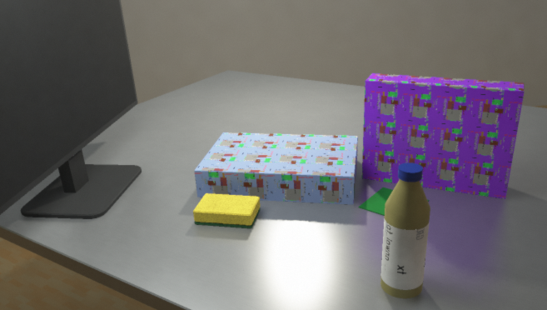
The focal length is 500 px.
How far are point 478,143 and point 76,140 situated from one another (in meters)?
0.758

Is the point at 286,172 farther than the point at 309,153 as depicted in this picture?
No

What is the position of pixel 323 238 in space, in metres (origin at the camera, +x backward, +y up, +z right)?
(-0.819, -0.139, 0.083)

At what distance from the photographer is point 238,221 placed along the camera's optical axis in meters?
0.856

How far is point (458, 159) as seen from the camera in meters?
0.918

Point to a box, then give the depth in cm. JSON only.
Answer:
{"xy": [442, 131], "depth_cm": 91.0}

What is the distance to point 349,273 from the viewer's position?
0.730 meters

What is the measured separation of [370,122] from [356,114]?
422 mm

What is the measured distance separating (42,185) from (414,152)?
76.9 centimetres

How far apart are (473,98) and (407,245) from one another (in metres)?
0.358

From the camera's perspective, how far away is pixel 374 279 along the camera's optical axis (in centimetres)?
71.5

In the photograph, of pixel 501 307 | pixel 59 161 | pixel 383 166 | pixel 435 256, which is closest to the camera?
pixel 501 307

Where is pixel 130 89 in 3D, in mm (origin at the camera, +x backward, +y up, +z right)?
(-1218, 158, -348)

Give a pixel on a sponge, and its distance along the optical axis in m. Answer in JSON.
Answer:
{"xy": [227, 211], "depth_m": 0.861}

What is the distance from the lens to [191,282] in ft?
2.395

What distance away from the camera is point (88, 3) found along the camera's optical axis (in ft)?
3.354

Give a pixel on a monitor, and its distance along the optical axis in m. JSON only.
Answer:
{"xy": [26, 88], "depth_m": 0.825}

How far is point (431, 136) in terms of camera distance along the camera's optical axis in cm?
92.2

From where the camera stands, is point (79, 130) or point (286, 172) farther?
point (79, 130)

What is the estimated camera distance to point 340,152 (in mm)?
995
